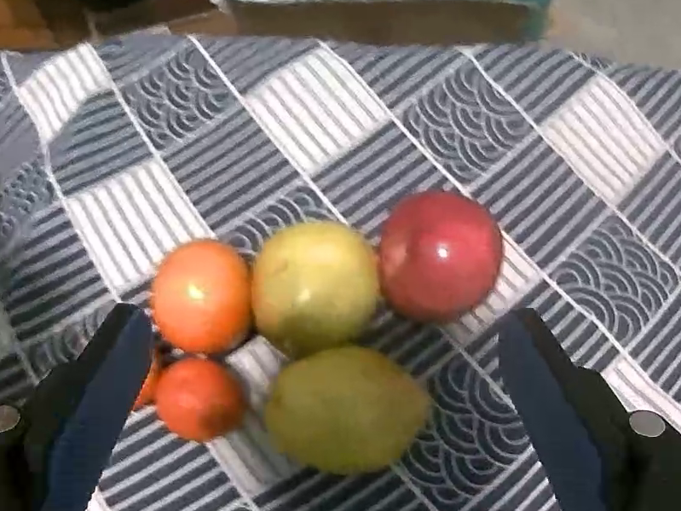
the dark red apple at pixel 438,243 width (real): 6.5 cm
est. distance the dark red apple at pixel 438,243 to the orange at pixel 201,289: 11.9 cm
